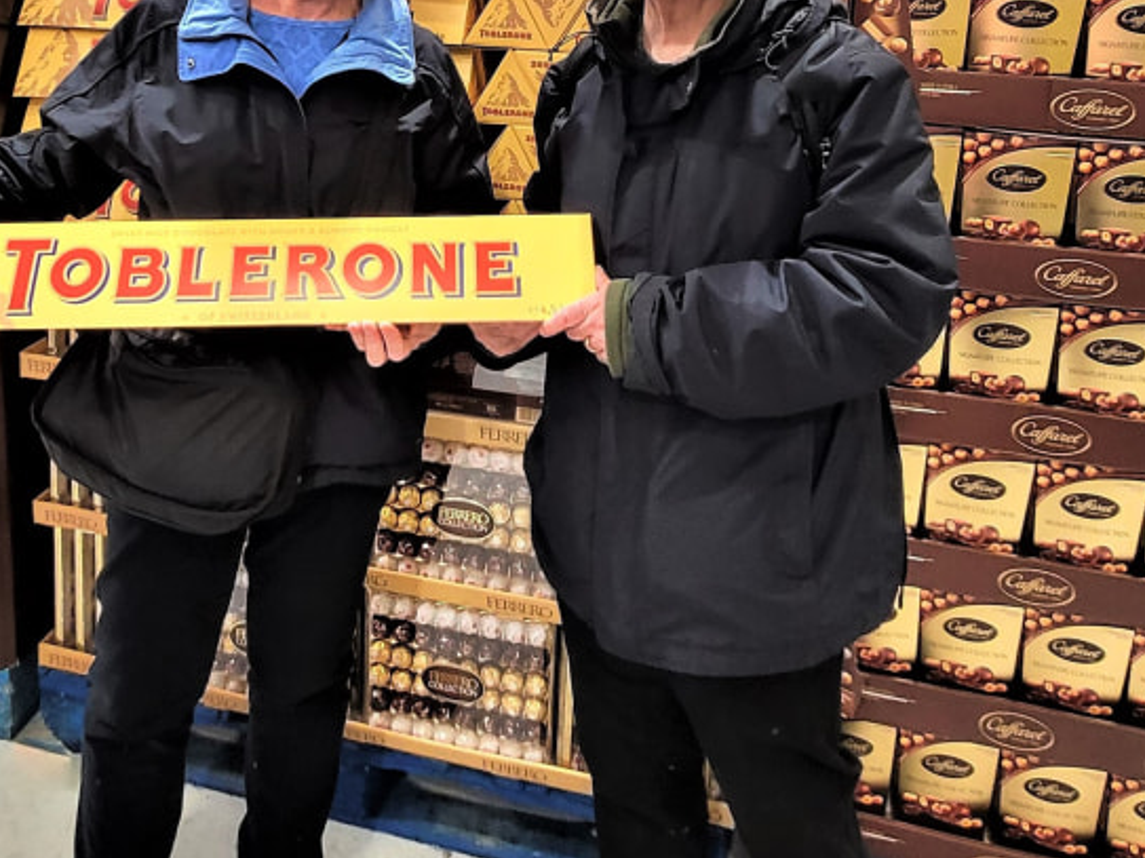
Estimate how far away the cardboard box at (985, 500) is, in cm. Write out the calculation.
Edge pixels: (923, 488), (1030, 507)
True size ≈ 20.2 cm
Size in the image = sqrt((1030 - 923)^2 + (507 - 488)^2) = 109 px
Focal length ≈ 1270 px
Depth = focal length * true size / size in the image = 1270 * 20.2 / 109 = 235.4 cm
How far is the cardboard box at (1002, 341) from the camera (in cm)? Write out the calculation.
Edge pixels: (947, 347), (1056, 347)
True size ≈ 19.6 cm
Size in the image = 1056 - 947 = 109 px
Depth = focal length * true size / size in the image = 1270 * 19.6 / 109 = 228.4 cm
